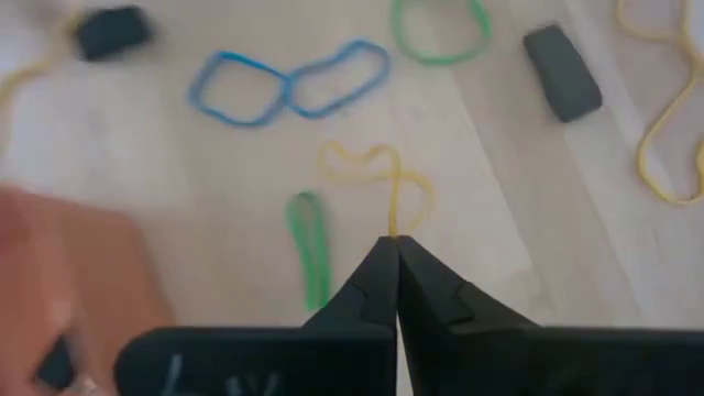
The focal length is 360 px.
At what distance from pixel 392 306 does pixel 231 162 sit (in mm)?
198

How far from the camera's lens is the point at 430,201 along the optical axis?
0.228 metres

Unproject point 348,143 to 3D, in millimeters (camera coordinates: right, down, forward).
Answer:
(-1, -35, 234)

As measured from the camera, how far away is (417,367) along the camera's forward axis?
0.245 ft

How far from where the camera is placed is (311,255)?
0.758ft

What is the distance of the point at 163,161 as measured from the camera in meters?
0.243

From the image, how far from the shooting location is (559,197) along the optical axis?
0.728 feet

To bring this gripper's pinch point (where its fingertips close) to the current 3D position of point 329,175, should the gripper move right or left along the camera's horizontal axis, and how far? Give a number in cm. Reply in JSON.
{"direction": "left", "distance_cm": 2.4}

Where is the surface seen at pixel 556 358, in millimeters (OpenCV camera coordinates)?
(20, 16, 34)

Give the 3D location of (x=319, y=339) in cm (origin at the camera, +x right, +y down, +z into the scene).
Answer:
(-0.3, 1.4, 3.4)

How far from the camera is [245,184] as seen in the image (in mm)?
238

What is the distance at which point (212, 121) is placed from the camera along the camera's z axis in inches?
9.54

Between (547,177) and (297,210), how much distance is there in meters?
0.160

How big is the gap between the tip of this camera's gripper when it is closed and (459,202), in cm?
13.2

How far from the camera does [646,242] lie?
0.709ft

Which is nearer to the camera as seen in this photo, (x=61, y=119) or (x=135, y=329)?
(x=135, y=329)

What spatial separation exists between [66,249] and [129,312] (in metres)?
0.051

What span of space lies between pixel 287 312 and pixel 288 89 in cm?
14.7

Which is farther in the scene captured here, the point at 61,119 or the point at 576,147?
the point at 61,119

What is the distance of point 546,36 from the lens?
0.712 feet

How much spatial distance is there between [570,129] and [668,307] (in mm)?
122

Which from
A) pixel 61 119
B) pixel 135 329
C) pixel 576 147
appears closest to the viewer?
pixel 135 329

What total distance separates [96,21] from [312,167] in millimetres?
180

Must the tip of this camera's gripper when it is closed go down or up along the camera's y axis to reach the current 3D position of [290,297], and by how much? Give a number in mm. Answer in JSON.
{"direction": "down", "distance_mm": 46}

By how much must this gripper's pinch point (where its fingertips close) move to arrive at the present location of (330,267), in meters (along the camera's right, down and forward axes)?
(-0.023, 0.027, 0.121)

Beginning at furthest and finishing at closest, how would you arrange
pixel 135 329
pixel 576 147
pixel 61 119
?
pixel 61 119, pixel 576 147, pixel 135 329

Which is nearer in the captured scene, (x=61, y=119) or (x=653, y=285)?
(x=653, y=285)
